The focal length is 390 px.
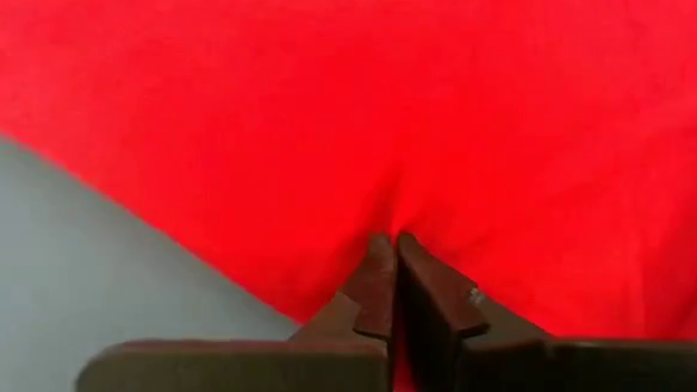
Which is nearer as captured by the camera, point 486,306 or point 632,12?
point 486,306

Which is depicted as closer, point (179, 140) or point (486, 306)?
point (486, 306)

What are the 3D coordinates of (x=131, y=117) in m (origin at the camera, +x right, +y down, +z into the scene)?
(-0.059, -0.021, 0.105)

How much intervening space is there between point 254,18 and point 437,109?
61 mm

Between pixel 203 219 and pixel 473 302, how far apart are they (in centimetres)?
7.3

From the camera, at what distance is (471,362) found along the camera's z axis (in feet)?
0.173

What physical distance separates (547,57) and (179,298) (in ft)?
0.442

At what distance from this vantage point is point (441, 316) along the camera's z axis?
66mm

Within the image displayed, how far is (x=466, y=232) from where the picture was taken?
0.113m

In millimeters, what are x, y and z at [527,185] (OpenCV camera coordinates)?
(56, -3, 119)

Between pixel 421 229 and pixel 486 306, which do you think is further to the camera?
pixel 421 229

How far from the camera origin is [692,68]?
0.426ft

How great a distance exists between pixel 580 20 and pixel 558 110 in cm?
3.2

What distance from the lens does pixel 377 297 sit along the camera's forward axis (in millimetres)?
72

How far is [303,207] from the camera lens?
10.9 cm

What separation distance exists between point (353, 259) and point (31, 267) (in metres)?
0.081

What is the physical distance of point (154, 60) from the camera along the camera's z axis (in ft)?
0.350

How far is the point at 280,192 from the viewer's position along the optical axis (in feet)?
0.360

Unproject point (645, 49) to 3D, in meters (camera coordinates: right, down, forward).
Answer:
(0.102, -0.051, 0.130)

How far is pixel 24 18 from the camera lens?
0.102 m

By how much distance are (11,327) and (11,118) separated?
0.171 feet
